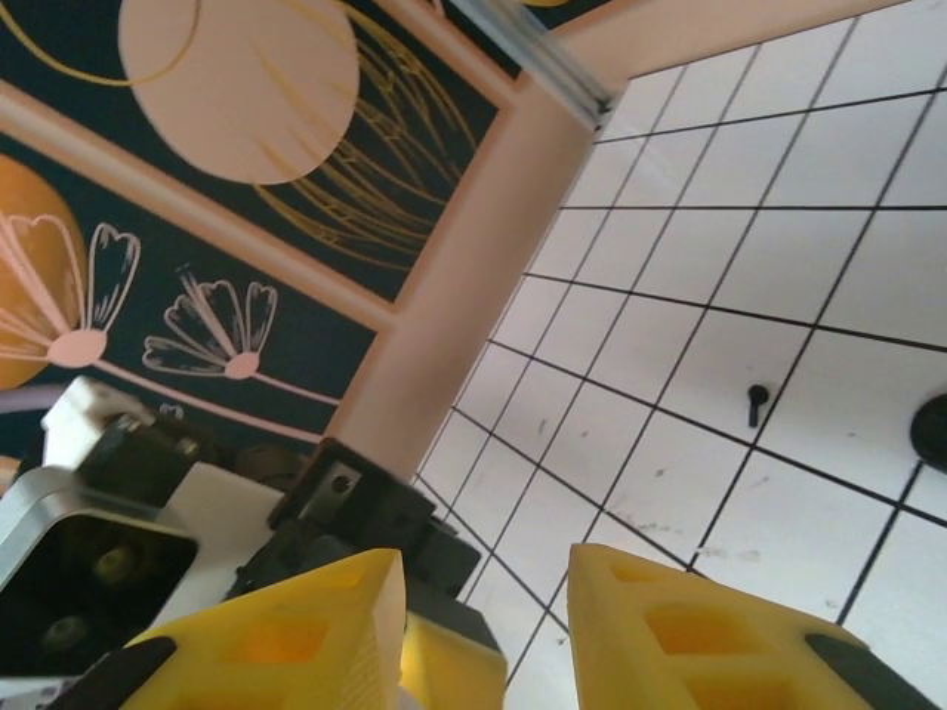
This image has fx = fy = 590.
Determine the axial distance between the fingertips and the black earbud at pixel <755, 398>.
Around 30.8cm.
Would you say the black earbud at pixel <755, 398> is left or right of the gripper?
Right.
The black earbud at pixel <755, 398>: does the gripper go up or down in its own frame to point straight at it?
Down.
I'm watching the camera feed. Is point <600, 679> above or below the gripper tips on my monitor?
Below.
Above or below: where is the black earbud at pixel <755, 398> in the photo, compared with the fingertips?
Above.
